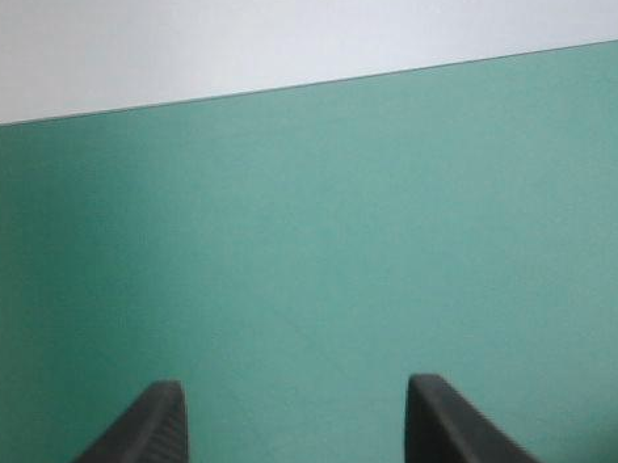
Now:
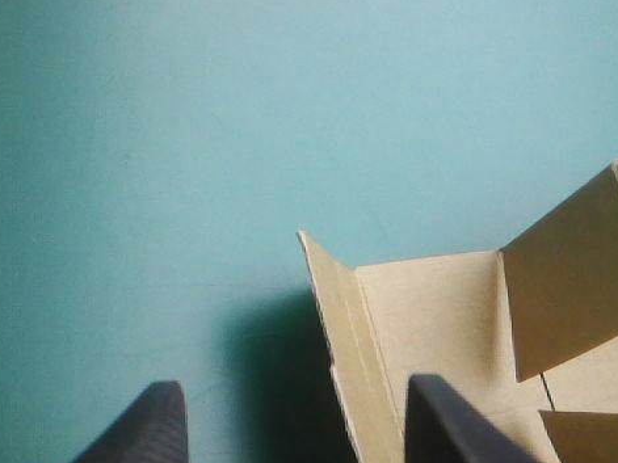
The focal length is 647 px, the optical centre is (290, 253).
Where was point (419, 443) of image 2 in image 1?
on the gripper
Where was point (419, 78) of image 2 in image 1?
[318, 210]
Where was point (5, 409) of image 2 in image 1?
out of view
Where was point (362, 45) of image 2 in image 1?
[267, 202]
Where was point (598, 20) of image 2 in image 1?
[466, 106]
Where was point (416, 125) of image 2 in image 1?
[323, 248]
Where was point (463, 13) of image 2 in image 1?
[345, 147]
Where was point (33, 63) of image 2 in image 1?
[29, 306]
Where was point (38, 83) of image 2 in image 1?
[34, 319]
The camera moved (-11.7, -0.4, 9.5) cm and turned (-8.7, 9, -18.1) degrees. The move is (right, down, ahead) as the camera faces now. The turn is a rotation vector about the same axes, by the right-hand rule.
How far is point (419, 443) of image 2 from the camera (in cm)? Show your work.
Same point in image 1: it moves with the camera, so can't triangulate
Estimated depth ≈ 10.7 cm
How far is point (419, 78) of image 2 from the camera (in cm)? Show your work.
Same point in image 1: (318, 210)
Lens distortion: small
With the camera's turn undone = (318, 210) rotated by (8.7, -9, 18.1) degrees = (245, 106)
Shift in x = 245 - 419 = -174 px
Pixels from centre = 245 - 290 = -45 px
Depth = (focal length * move right - pixels from centre * move ahead) / shift = (647 * (-11.7) - (-45) * 9.5) / (-174) = (-7569.9 - (-427.5)) / (-174) = -7142.4 / (-174) = 41.0 cm
